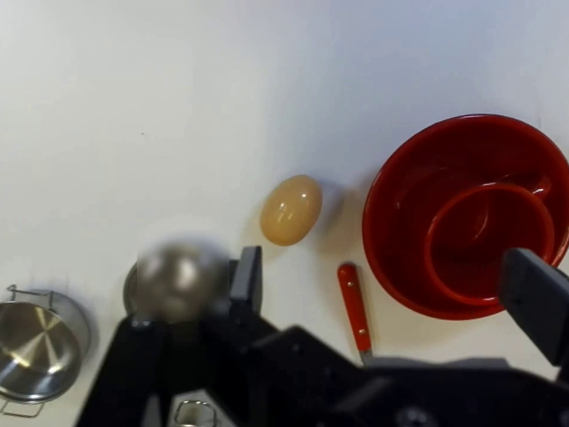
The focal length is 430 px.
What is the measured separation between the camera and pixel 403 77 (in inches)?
13.97

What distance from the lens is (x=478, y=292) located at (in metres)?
0.326

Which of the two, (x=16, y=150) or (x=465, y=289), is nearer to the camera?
(x=465, y=289)

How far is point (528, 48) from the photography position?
1.142ft

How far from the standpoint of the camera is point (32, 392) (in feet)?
1.335

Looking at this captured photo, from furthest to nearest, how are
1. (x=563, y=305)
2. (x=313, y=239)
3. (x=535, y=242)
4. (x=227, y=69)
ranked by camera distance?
(x=313, y=239), (x=227, y=69), (x=535, y=242), (x=563, y=305)

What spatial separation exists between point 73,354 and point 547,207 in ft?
1.396

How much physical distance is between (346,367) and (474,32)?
0.342 metres

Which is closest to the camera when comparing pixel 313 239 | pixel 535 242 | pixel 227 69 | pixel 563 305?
pixel 563 305

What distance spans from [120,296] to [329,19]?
1.006ft

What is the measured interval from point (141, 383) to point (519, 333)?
0.431m

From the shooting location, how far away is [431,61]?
1.152ft

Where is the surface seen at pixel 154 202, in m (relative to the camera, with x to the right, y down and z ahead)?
(-0.114, -0.010, 0.386)

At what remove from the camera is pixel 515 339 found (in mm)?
424

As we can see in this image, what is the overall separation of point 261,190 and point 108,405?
0.995 ft

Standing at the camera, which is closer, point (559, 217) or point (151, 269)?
point (559, 217)

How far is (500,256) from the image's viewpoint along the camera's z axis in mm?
357

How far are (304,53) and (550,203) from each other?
22.4 cm

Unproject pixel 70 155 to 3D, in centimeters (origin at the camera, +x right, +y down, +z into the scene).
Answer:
(-18.1, -5.0, 37.5)

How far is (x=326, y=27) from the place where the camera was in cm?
34.5

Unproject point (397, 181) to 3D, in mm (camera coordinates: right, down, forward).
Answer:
(95, -27, 362)

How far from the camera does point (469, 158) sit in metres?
0.344
